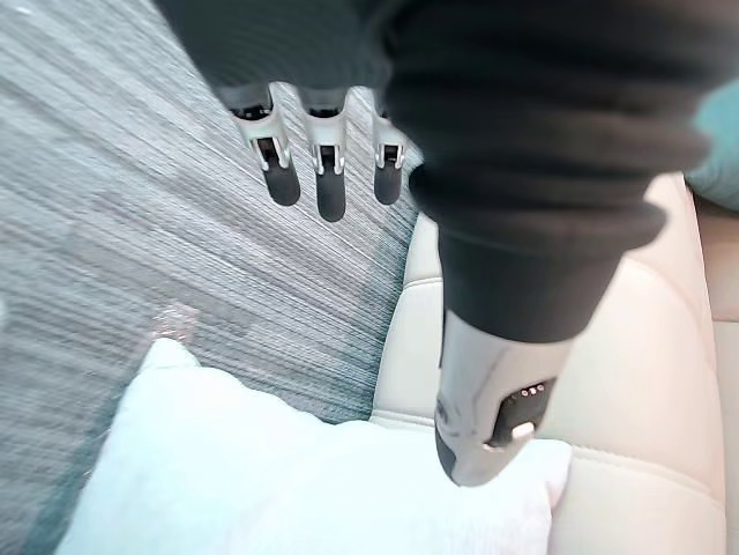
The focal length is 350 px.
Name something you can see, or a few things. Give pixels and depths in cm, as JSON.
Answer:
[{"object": "dark ribbed cover", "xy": [543, 139], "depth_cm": 5.1}]

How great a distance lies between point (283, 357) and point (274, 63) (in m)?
0.462

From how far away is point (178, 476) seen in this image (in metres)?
0.252

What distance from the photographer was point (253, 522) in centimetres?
23.3

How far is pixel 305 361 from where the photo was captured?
0.518m

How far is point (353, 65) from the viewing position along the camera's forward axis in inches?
2.46

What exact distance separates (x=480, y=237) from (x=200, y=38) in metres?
0.066

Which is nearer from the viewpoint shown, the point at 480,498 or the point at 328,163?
the point at 328,163

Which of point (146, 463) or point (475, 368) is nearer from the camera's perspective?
point (475, 368)

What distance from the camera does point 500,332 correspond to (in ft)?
0.225

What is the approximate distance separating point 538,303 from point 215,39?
0.078 metres

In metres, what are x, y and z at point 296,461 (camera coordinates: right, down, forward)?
(-0.066, 0.139, 0.277)

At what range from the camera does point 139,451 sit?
27.0 centimetres

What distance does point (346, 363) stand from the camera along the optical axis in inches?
22.54

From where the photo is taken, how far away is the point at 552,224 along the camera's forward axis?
56 mm

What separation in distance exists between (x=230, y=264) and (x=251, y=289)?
0.139ft

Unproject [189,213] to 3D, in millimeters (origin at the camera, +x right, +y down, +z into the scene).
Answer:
(-230, -88, 426)

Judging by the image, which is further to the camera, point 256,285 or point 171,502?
point 256,285
